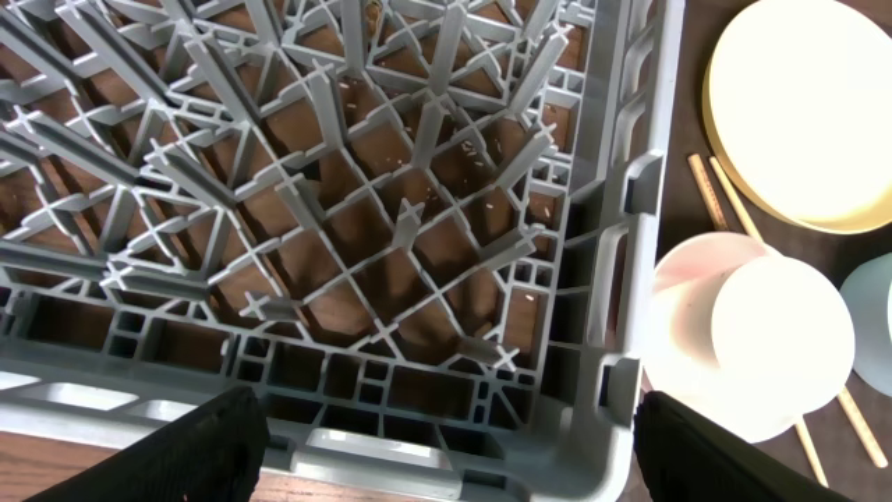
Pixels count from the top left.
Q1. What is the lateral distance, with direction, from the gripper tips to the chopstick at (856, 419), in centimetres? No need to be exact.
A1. Right: 28 cm

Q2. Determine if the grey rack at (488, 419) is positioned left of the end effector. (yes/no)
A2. No

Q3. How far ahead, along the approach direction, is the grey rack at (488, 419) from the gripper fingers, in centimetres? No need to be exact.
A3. 12 cm

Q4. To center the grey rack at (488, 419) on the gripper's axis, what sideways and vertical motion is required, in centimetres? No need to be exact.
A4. Right: 2 cm and down: 13 cm

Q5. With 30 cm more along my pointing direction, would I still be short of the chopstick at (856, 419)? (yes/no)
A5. No

